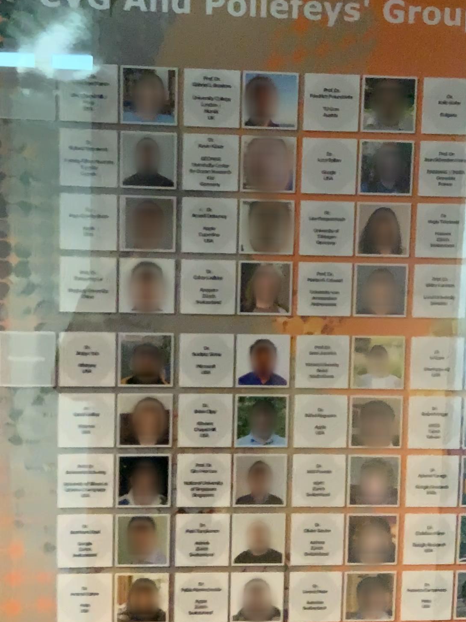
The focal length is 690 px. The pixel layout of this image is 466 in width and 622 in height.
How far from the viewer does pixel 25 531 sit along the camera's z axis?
92 centimetres

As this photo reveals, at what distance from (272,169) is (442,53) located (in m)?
0.26

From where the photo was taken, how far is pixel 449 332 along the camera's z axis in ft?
2.98

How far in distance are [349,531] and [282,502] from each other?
10 cm

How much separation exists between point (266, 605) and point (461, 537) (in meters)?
0.28

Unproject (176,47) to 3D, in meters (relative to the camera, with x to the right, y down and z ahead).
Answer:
(-0.07, -0.33, 0.85)

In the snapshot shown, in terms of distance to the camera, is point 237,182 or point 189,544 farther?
point 189,544

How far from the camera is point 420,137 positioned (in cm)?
87

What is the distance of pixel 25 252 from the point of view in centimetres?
87

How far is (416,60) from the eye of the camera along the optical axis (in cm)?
86

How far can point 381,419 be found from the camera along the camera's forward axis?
92 centimetres

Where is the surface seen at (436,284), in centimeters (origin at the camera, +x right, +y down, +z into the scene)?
(27, -3, 90)

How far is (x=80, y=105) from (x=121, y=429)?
416mm

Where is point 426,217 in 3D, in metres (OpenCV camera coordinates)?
(0.25, -0.12, 0.89)

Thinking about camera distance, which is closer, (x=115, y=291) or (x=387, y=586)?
(x=115, y=291)

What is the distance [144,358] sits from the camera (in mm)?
896

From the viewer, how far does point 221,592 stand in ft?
3.08

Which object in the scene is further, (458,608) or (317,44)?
(458,608)

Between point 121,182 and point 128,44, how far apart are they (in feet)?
0.56

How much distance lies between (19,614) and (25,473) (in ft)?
0.62

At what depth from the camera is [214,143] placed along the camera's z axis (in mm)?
864
